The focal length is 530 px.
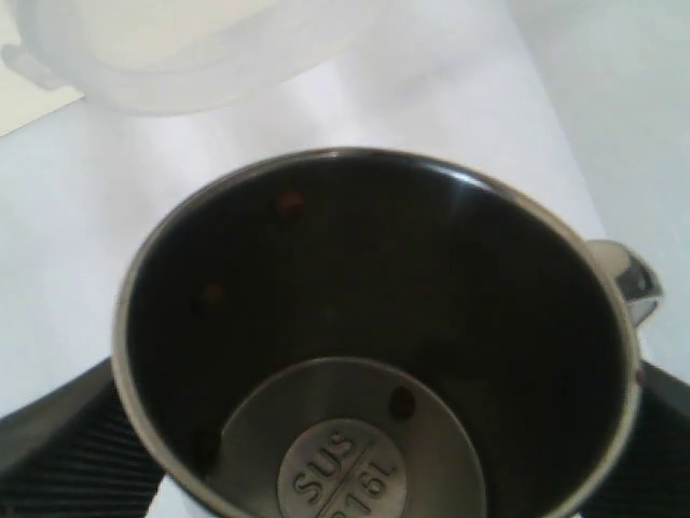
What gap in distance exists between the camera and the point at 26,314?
45.8 cm

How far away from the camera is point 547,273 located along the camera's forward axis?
0.12 m

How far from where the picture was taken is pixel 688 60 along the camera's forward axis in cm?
42.3

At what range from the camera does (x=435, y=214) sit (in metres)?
0.12

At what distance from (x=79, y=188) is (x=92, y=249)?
5.6 centimetres

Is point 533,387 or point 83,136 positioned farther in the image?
point 83,136

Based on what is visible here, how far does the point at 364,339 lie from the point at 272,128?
334 mm

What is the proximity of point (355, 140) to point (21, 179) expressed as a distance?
29.6 cm

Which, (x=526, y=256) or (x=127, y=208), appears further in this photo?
(x=127, y=208)

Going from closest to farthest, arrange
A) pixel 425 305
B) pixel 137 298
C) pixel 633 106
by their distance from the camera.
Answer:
pixel 137 298 → pixel 425 305 → pixel 633 106

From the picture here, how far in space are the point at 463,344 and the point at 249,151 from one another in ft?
1.15

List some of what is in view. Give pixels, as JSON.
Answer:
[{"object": "single pellet", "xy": [401, 403]}, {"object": "steel mug", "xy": [377, 324]}]

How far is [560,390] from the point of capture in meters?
0.10

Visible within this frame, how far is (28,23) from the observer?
0.12 m

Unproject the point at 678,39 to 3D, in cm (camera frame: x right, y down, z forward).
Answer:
(26.6, -15.8, 42.6)

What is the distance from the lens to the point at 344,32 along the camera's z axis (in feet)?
1.50

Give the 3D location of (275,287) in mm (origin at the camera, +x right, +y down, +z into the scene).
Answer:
(-17, 12, 130)

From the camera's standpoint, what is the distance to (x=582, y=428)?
0.09 meters
